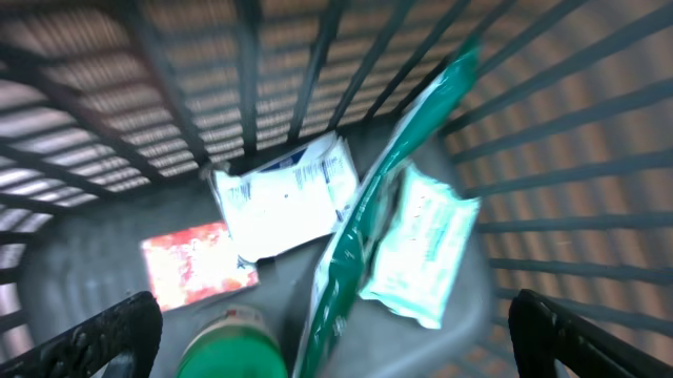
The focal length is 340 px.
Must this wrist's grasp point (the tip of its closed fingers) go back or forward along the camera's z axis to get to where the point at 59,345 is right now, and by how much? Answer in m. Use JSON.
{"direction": "back", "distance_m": 0.030}

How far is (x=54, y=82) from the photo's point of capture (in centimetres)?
12.6

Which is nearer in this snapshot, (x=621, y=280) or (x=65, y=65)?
(x=65, y=65)

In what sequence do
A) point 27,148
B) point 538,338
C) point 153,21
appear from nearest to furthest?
point 538,338
point 153,21
point 27,148

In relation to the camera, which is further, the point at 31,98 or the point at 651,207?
the point at 651,207

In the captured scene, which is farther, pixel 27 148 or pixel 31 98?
pixel 27 148

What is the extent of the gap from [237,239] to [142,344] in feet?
0.59

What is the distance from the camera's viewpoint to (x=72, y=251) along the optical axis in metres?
0.25

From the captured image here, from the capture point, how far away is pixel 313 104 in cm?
23.6

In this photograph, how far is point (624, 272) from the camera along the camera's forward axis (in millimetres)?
219

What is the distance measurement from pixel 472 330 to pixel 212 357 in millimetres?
235

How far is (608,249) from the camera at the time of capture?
224mm

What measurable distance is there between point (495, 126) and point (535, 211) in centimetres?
7.4

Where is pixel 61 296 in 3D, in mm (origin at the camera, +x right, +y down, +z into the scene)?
(-203, 78, 247)

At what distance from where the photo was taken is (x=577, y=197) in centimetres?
23.2

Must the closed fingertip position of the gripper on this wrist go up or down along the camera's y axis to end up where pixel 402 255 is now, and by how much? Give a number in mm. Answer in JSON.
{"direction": "down", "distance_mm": 23}

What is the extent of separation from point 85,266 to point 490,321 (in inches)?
13.58

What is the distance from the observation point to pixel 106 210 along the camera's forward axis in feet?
0.86

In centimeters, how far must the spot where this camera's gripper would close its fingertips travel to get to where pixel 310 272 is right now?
20.7

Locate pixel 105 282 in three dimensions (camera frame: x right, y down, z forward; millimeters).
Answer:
(-177, 71, 258)

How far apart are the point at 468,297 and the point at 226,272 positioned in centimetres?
22.3

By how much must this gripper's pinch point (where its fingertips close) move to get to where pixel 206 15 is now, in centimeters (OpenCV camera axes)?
(-4.7, -9.7, 2.8)

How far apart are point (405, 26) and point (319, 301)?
0.16 meters

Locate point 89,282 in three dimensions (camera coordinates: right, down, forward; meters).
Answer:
(-0.187, 0.070, 0.255)

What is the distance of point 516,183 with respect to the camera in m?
0.27

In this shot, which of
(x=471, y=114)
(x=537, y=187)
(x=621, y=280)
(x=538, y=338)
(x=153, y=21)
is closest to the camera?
(x=538, y=338)

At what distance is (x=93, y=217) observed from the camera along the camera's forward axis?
0.26 meters
